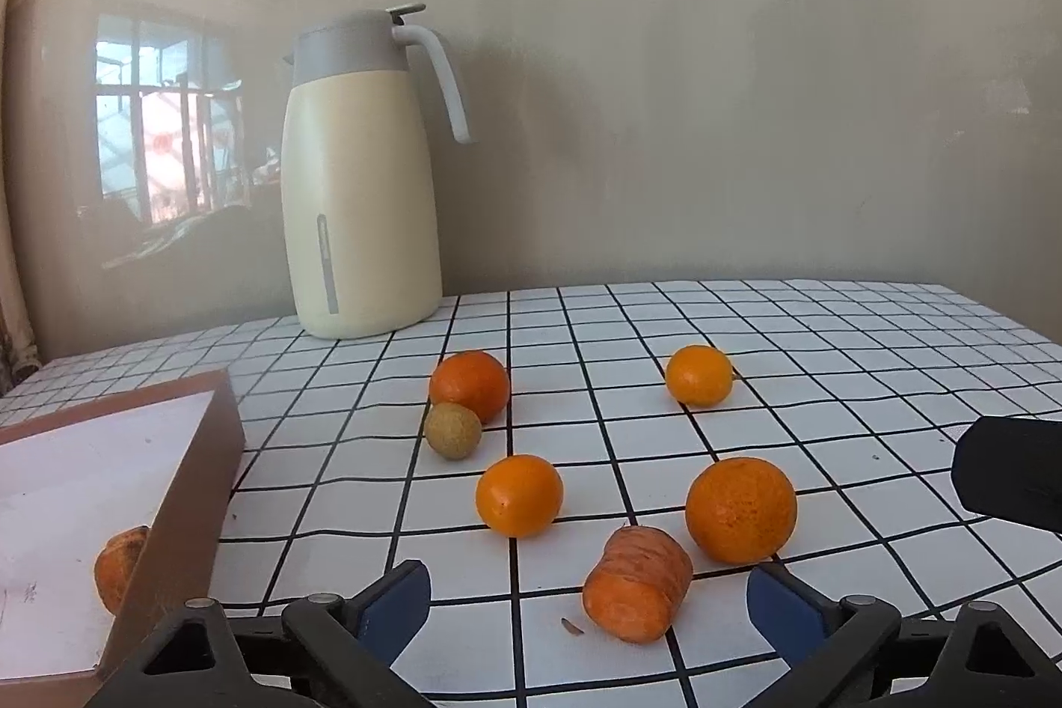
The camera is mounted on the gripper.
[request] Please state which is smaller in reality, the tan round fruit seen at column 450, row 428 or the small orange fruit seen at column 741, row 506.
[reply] tan round fruit
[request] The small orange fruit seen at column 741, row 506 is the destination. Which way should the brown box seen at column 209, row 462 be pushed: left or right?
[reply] right
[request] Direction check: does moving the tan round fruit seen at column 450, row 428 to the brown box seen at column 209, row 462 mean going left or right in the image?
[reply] left
